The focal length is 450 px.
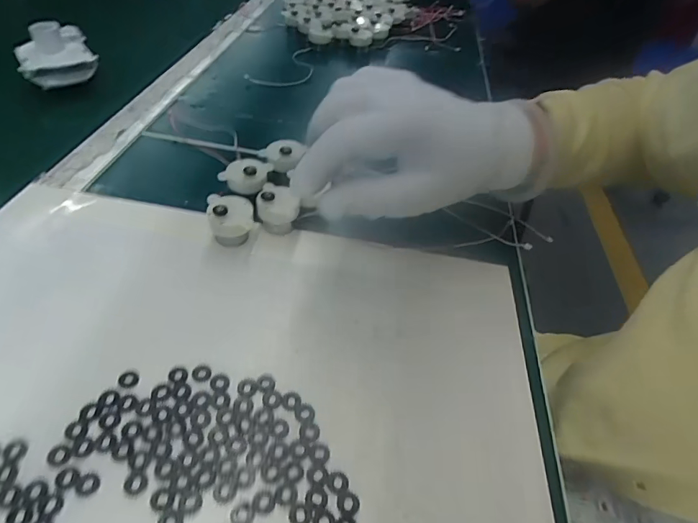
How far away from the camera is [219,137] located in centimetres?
42.2

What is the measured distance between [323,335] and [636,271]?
34.2cm

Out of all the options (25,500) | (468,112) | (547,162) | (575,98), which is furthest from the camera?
(575,98)

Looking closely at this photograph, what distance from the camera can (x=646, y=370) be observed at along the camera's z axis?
0.767 ft

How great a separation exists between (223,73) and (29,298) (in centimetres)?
34.9

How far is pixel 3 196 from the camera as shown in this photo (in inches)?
31.80

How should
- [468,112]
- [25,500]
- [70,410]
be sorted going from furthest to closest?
1. [468,112]
2. [70,410]
3. [25,500]

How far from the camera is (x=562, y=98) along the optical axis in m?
0.347

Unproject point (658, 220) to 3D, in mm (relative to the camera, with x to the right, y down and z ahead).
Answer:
(283, -39, 429)

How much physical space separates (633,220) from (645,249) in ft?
0.118

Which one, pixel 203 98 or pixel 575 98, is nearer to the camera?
pixel 575 98

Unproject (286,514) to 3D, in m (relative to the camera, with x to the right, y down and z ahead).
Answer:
(-0.030, 0.116, 0.218)

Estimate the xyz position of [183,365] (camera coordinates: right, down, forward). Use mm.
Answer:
(-95, 59, 261)

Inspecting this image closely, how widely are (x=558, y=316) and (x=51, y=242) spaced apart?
468 millimetres

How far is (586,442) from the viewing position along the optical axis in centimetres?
25.6

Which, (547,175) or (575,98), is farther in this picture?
(575,98)

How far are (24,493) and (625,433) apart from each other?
28.3 cm

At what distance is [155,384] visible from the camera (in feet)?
0.825

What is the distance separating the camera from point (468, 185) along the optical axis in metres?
0.279

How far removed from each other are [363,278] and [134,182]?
8.24 inches

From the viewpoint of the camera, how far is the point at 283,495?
22.3 centimetres

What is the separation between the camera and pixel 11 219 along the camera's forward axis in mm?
318

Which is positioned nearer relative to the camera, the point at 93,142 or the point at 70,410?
the point at 70,410
